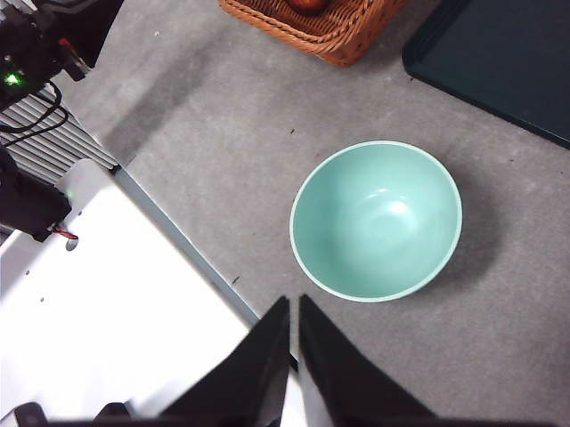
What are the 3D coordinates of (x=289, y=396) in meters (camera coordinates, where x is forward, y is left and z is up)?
(0.310, 0.002, -0.142)

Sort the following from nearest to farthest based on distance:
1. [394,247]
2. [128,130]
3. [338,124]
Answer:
[394,247]
[338,124]
[128,130]

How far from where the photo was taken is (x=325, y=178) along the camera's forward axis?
0.336m

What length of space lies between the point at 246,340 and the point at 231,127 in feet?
1.211

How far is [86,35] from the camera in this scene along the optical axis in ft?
1.198

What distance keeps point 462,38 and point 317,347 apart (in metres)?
0.360

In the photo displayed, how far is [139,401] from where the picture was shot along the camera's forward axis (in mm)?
358

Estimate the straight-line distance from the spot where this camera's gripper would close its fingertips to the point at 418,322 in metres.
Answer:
0.200

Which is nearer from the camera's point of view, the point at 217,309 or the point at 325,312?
the point at 325,312

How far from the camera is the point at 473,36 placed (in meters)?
0.358

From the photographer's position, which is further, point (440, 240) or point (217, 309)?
point (217, 309)

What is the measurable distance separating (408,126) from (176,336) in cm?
28.1

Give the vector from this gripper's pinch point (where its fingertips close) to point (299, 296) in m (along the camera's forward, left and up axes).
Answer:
(0.215, -0.005, -0.041)

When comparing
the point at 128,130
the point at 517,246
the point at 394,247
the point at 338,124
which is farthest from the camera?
the point at 128,130

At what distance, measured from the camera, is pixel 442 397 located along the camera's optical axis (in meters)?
0.270

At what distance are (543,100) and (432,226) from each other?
129 mm

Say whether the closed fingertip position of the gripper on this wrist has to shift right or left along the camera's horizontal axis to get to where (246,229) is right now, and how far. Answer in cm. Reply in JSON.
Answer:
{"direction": "left", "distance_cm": 4.5}

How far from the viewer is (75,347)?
0.409 m

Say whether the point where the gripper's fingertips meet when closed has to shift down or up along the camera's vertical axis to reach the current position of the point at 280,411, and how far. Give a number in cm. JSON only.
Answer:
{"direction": "down", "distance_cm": 2.1}

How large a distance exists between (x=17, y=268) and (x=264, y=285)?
339 mm

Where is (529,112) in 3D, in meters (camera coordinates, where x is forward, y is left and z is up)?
(0.312, -0.183, 0.078)

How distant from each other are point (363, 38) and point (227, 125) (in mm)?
166

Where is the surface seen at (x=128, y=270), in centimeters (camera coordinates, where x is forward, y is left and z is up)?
(41.9, 17.0, -6.1)

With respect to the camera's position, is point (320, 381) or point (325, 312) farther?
point (325, 312)

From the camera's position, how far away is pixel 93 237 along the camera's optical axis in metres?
0.459

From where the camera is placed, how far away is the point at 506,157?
312mm

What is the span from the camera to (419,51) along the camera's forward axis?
374 millimetres
